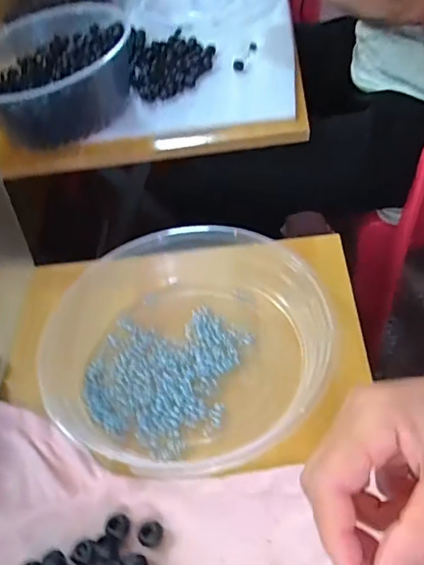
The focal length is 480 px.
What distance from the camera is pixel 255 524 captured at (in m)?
0.274

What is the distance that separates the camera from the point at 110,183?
0.866 m

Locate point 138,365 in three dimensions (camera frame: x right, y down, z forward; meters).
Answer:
(-0.056, 0.065, 0.358)

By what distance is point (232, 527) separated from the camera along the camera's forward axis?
27.5 cm

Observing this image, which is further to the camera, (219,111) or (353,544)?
(219,111)

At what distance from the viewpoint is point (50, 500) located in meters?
0.294

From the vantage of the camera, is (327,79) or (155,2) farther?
(155,2)

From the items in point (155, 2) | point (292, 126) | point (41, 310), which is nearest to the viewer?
point (41, 310)

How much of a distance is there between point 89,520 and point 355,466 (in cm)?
17.2

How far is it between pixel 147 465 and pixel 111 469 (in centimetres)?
2.4

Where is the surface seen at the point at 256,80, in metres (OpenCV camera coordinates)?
(0.059, -0.271, 0.716)

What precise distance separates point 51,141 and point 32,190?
20.5 cm

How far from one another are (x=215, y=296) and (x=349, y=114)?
0.410m

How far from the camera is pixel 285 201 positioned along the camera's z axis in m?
0.732

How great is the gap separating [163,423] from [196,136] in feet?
1.466

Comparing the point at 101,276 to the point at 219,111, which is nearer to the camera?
the point at 101,276

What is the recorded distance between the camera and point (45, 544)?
276 mm

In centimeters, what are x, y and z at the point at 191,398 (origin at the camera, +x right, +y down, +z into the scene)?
(-1.5, 8.3, 33.1)

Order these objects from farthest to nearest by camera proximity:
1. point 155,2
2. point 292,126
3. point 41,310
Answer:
point 155,2
point 292,126
point 41,310

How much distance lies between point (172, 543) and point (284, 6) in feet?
2.531

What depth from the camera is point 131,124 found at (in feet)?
2.228

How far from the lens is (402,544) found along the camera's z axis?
19.4cm

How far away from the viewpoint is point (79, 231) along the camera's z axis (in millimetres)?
876
